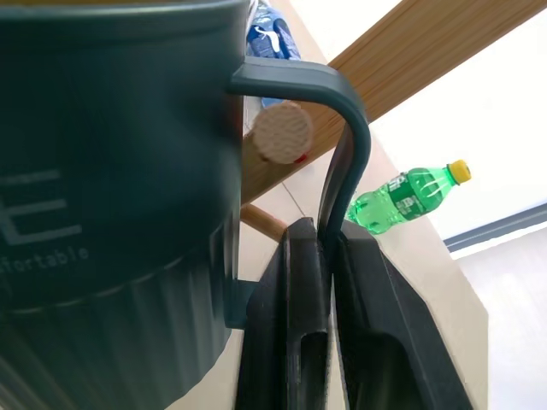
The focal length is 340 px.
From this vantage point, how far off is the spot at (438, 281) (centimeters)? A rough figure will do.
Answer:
approx. 51 centimeters
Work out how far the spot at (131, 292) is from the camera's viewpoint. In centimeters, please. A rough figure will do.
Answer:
approx. 7 centimeters
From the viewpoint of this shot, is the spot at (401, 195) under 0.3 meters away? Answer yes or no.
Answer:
no
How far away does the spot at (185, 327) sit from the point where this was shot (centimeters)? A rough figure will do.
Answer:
approx. 9 centimeters
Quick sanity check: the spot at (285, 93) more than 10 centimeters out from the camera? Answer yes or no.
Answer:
no
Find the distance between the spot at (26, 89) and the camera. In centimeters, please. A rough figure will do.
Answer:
approx. 5 centimeters
